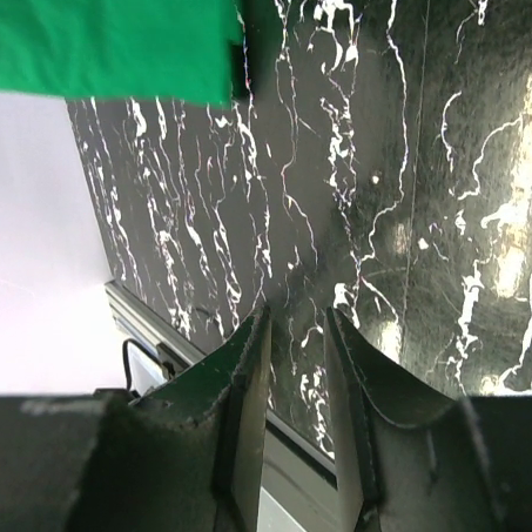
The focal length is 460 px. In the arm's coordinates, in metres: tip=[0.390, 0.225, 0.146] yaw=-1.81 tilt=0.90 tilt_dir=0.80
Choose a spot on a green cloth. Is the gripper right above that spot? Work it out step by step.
Green cloth: pixel (53, 32)
Where the gripper would land: (496, 210)
Error right in the image ≈ -0.248 m
Error up in the image ≈ 0.085 m
Image right, in the arm's axes = (cos(yaw), sin(yaw)) = (cos(-1.81), sin(-1.81)) = (-0.237, -0.972)
Image up, in the arm's axes = (-sin(yaw), cos(yaw)) = (0.972, -0.237)
Move = error right × image right + error up × image up = -0.248 × (-0.237, -0.972) + 0.085 × (0.972, -0.237) = (0.141, 0.221) m
New position = tip + move = (0.390, 0.225) + (0.141, 0.221) = (0.531, 0.446) m
Distance to move = √(0.141² + 0.221²) = 0.262 m
Lined up (within 0.02 m)? 0.262 ≥ 0.02, so no
